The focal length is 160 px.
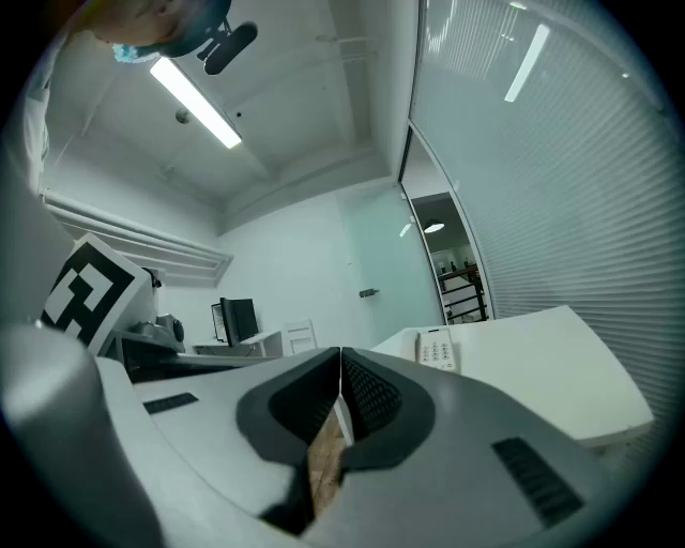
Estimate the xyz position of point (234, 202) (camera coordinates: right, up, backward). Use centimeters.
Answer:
(-205.3, 123.4, -258.4)

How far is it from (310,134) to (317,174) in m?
0.670

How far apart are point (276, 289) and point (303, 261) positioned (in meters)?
0.535

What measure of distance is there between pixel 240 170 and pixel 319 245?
1.991 m

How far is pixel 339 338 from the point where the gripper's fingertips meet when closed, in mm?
1888

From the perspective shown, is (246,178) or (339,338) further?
(246,178)

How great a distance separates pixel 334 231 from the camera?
2.044m

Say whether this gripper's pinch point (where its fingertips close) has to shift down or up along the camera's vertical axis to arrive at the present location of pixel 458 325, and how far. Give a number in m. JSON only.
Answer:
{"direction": "down", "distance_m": 0.214}

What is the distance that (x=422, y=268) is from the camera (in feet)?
5.742

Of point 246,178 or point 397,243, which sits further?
point 246,178

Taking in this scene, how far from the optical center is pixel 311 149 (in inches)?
91.54

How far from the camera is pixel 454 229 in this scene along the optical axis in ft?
11.980

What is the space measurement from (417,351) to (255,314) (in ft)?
7.426

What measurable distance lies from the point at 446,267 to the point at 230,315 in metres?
4.424

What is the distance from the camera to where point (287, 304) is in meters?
2.014

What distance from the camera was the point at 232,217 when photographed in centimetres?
252.8

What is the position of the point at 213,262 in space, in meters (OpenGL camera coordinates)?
(-2.259, 0.093, -2.352)

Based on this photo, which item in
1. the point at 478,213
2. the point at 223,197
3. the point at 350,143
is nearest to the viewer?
the point at 478,213

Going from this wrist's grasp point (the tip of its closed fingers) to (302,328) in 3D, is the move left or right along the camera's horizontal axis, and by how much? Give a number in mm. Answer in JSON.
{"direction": "left", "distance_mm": 510}

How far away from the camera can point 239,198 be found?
2.577 meters

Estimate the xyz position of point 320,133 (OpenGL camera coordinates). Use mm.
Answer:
(-361, 2102, -2066)

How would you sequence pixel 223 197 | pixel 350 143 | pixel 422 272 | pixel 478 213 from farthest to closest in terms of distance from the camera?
pixel 223 197 > pixel 350 143 > pixel 422 272 > pixel 478 213

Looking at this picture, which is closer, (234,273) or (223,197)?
(234,273)

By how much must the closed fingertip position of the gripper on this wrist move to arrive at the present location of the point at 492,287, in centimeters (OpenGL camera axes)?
(92.6, -6.6, -67.4)

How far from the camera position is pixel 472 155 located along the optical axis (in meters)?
0.638

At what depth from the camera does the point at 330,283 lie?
1.951 meters

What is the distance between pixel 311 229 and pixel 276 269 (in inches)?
28.70
